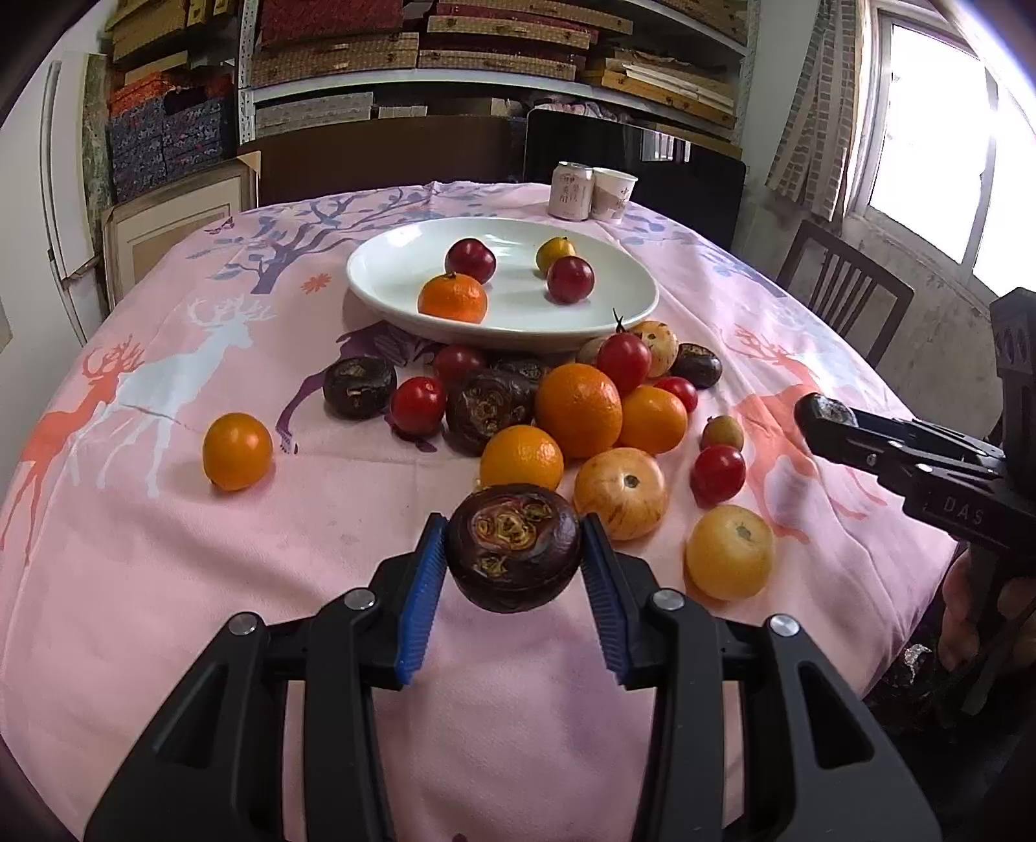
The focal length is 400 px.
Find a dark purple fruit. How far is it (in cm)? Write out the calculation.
Pixel: (512, 539)
Endpoints: (447, 548), (578, 548)
Span in pixels = 578 - 447 = 131 px
Actual span ~ 3.6 cm
Distance from the camera = focal length * actual span / span in pixels = 400 * 3.6 / 131 = 11.0 cm
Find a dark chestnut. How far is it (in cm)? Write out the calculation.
Pixel: (491, 401)
Endpoints: (449, 430), (528, 380)
Span in pixels = sqrt((528 - 449)**2 + (430 - 380)**2) = 93 px
Actual span ~ 4.8 cm
Distance from the camera = focal length * actual span / span in pixels = 400 * 4.8 / 93 = 20.6 cm
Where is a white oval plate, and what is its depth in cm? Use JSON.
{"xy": [394, 264], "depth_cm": 32.6}
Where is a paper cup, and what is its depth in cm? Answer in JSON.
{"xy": [613, 185], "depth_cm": 51.6}
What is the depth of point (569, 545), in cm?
10.4
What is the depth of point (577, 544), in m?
0.106
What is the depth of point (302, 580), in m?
0.137
